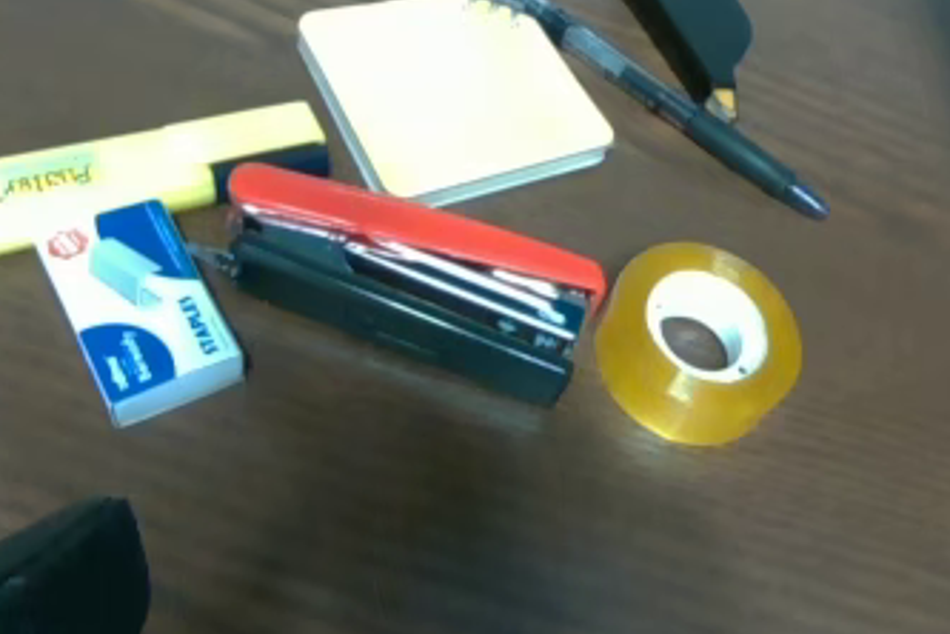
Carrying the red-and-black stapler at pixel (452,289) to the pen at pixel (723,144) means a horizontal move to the right in the frame.
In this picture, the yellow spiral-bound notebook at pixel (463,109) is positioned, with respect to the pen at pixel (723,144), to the left.
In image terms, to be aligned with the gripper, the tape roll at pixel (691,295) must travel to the left.
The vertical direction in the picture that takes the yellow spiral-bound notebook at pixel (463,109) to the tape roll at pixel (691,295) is down.
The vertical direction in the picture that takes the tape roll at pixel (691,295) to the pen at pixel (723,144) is up.
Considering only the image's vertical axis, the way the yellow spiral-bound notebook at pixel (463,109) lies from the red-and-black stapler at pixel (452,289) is up.
